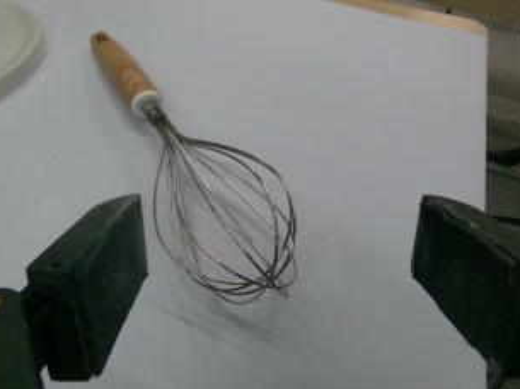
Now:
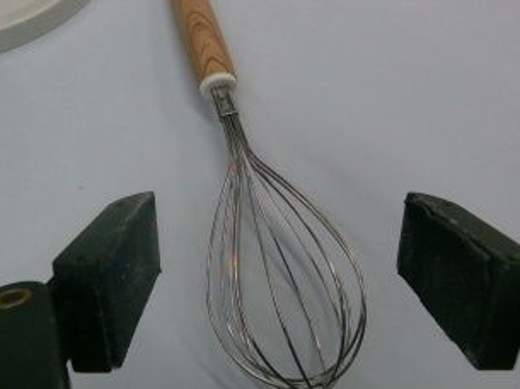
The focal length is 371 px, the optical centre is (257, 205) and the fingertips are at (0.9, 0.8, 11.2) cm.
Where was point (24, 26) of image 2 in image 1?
out of view
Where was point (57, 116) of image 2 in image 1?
[11, 156]
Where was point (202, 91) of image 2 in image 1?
[133, 109]
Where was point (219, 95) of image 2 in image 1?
[148, 107]
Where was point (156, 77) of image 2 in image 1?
[94, 114]
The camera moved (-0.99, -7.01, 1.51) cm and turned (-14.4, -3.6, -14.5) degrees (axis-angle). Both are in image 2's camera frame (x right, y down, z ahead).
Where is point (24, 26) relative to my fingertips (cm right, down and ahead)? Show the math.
In image 1: out of view, so can't triangulate
Depth: about 20.4 cm
Right of the camera: about -12.9 cm
Down from the camera: about -10.0 cm
From the fingertips = (right, down, depth) - fingertips = (-12.9, -10.0, 20.4) - (0.9, 0.8, 11.2) = (-13.8, -10.8, 9.2) cm
Between the fingers? no
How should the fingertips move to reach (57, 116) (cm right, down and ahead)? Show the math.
In image 1: (11, 156)
Lens distortion: small
Corrected for the turn = (11, 156) rotated by (14.4, 3.6, 14.5) degrees = (56, -2)
Disparity in y = -2 - 116 = -118 px
Pixels from centre = -2 - 205 = -207 px
Depth = (focal length * move down - pixels from centre * move ahead) / disparity = (371 * (-7.01) - (-207) * 1.51) / (-118) = (-2600.71 - (-312.57)) / (-118) = -2288.14 / (-118) = 19.4 cm
Right of the camera = (x - centre x) * depth / focal length = (57 - 257) * 19.4 / 371 = -10.5 cm
Down from the camera = (y - centre y) * depth / focal length = (116 - 205) * 19.4 / 371 = -4.7 cm
From the fingertips = (right, down, depth) - fingertips = (-10.5, -4.7, 19.4) - (0.9, 0.8, 11.2) = (-11.4, -5.5, 8.2) cm
Between the fingers? no
